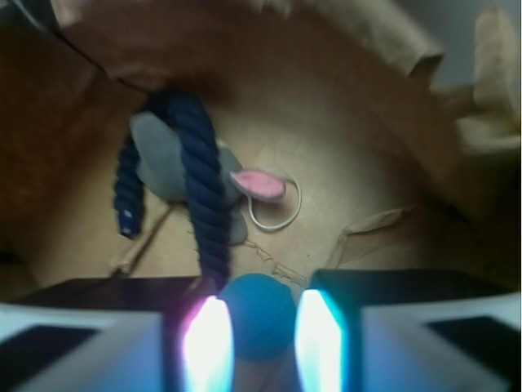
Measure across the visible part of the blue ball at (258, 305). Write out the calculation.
Actual size ≈ 3.8 cm
Opposite edges: (250, 274), (273, 357)
Size in pixels = sqrt((273 - 250)^2 + (357 - 274)^2) = 86 px
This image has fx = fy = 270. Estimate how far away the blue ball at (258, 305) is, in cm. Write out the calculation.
Distance from the camera = focal length * actual size / size in pixels = 270 * 3.8 / 86 = 11.9 cm
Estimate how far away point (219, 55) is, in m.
0.15
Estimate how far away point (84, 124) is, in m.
0.20
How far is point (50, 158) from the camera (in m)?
0.19
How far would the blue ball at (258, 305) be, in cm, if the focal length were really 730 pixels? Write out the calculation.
Distance from the camera = focal length * actual size / size in pixels = 730 * 3.8 / 86 = 32.3 cm
